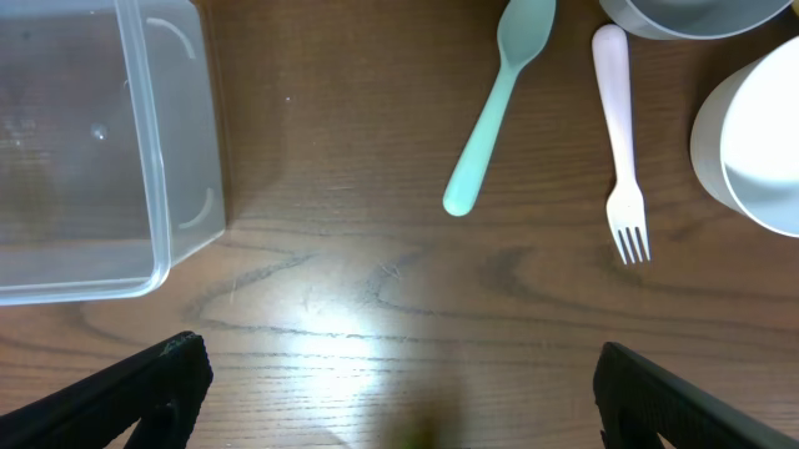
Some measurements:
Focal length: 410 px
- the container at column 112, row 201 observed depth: 30 cm
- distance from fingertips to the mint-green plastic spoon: 24 cm
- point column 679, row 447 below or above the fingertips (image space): below
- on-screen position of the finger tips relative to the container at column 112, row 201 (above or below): below
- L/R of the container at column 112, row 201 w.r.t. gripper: left
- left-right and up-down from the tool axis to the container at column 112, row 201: 21 cm left, 4 cm down
